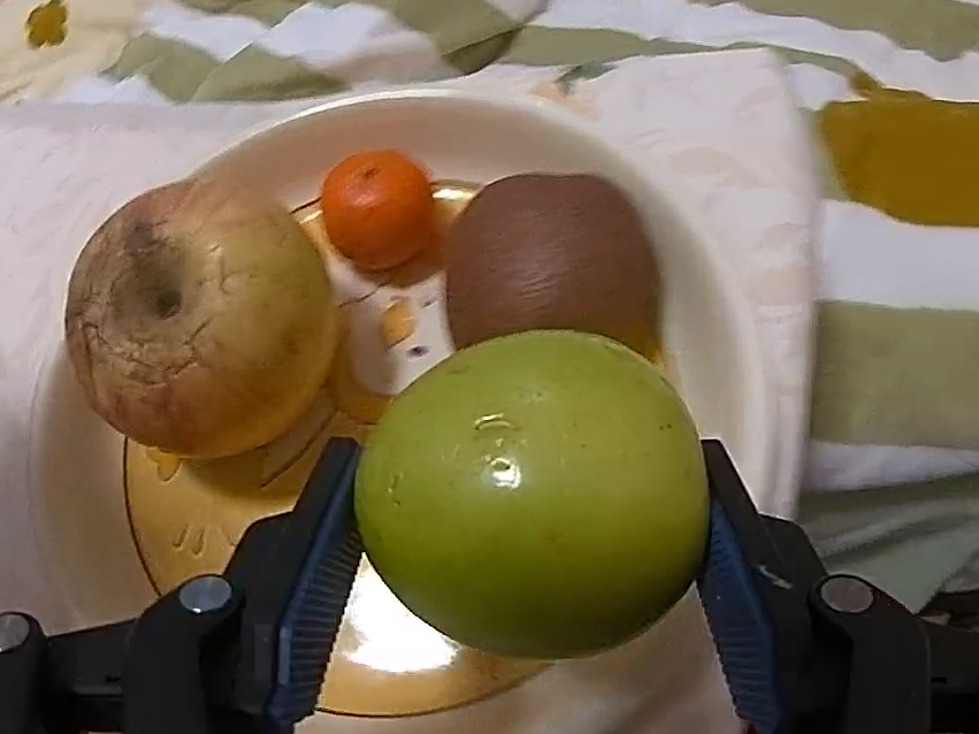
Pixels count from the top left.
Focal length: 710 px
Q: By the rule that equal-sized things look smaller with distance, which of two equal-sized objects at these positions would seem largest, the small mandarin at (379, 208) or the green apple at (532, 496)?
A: The green apple.
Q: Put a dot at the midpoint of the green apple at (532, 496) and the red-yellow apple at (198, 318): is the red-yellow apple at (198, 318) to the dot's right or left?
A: Left.
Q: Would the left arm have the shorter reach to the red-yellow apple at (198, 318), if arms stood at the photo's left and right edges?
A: Yes.
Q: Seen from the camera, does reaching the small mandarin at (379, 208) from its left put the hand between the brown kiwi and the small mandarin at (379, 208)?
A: No.
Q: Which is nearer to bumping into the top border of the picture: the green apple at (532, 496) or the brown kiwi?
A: The brown kiwi.
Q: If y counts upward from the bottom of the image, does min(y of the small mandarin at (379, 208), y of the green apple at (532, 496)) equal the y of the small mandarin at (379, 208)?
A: No.
